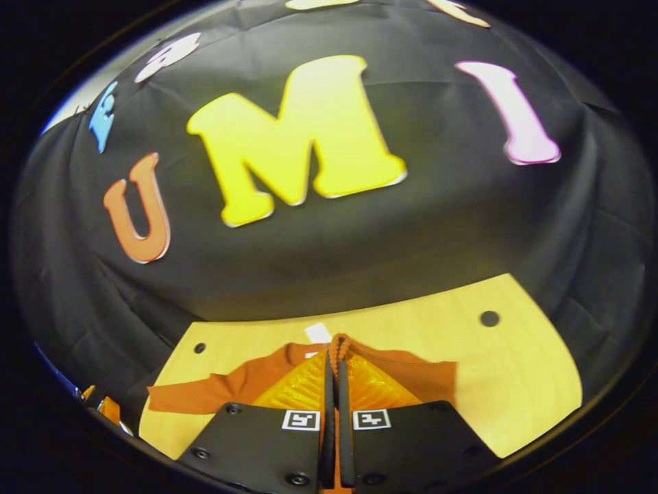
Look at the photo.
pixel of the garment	column 225, row 391
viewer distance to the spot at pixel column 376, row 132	12.8 in
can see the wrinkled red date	No
